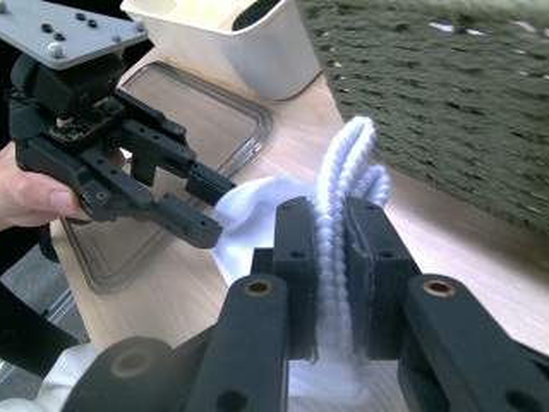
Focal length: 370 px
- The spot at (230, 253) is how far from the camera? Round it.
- That's 9in.
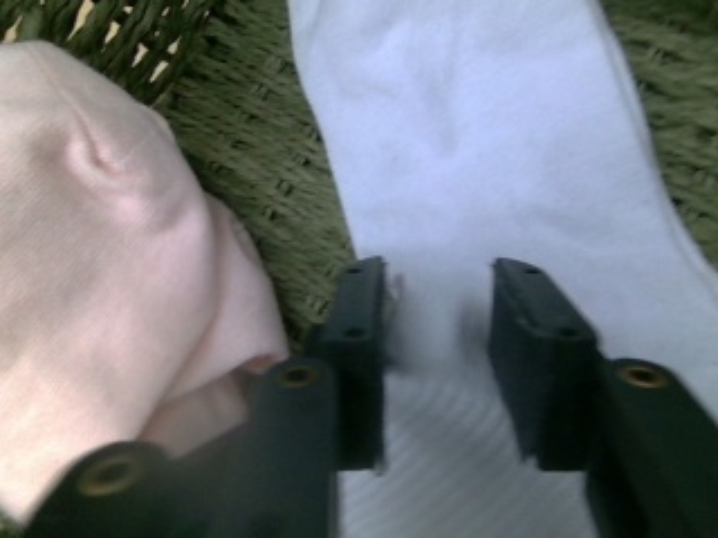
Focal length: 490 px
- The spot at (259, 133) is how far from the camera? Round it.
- That's 6in.
